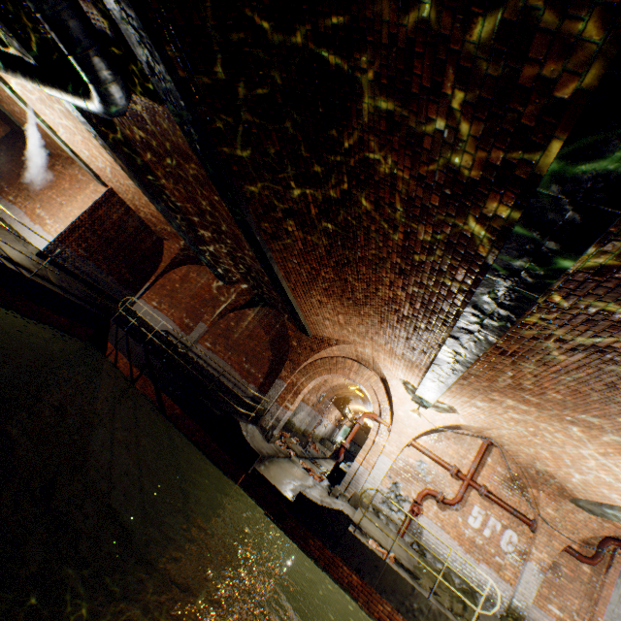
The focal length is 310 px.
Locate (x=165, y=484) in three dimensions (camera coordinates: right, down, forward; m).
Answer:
(-4.81, 5.77, 10.29)

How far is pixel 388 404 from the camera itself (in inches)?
474

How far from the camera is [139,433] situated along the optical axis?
36.8ft

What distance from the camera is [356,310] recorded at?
8.29m

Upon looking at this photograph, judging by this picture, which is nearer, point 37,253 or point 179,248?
point 37,253

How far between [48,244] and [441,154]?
1507 centimetres

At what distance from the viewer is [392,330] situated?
7.68 meters

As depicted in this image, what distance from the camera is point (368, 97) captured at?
3.12 metres

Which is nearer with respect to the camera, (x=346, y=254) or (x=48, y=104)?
(x=346, y=254)

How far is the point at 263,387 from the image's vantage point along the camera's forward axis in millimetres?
13406

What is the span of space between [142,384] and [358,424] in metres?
8.50

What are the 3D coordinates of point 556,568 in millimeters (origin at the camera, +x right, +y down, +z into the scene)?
(7383, 7733, 9320)

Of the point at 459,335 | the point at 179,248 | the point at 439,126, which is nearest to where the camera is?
the point at 439,126

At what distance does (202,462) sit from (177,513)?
62.8 inches

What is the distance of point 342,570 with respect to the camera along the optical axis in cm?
847

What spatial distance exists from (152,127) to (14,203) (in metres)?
12.4

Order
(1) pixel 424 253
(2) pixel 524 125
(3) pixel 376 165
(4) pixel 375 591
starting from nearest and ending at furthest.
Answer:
(2) pixel 524 125 < (3) pixel 376 165 < (1) pixel 424 253 < (4) pixel 375 591

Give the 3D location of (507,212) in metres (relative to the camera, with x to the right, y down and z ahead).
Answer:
(1.82, -0.90, 2.87)

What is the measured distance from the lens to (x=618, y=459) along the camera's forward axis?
6.03 meters

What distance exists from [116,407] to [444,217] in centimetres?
1305

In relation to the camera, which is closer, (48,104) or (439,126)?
(439,126)

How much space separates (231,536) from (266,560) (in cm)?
132

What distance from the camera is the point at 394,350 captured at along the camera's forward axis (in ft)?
28.8
